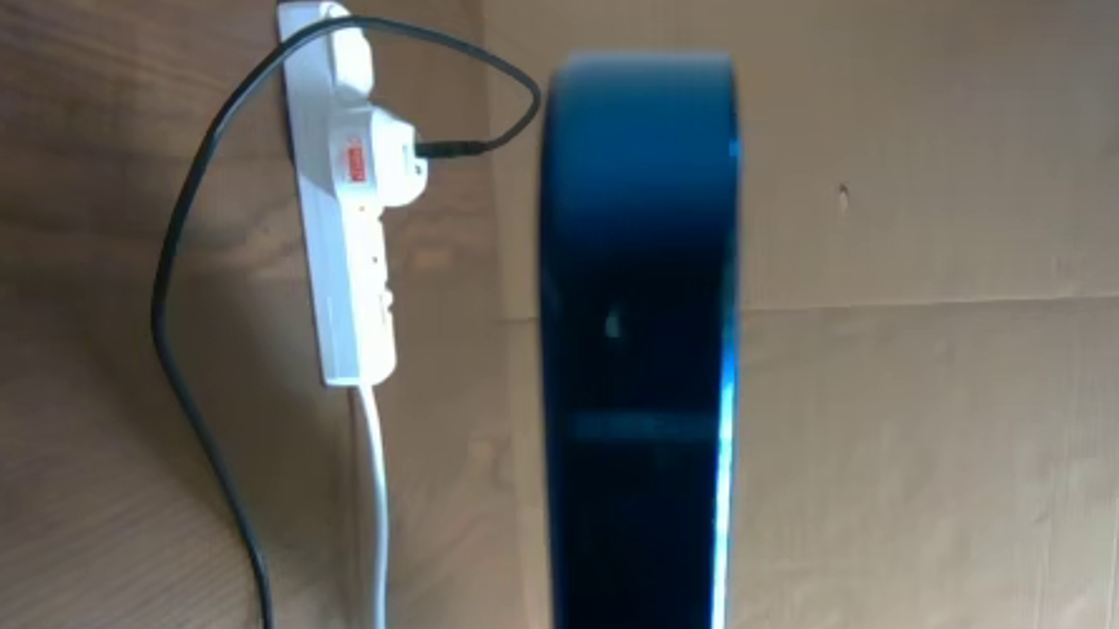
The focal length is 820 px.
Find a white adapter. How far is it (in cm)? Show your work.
Pixel: (360, 172)
Endpoints: (343, 31), (387, 376)
Span in pixels = √((387 − 343)² + (376 − 31)²) = 348 px
Real span ≈ 18.9 cm
Distance from the camera = focal length × real span ÷ span in pixels = 820 × 18.9 ÷ 348 = 44.5 cm
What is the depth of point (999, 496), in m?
0.873
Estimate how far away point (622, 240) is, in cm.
4.8
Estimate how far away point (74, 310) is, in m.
0.282
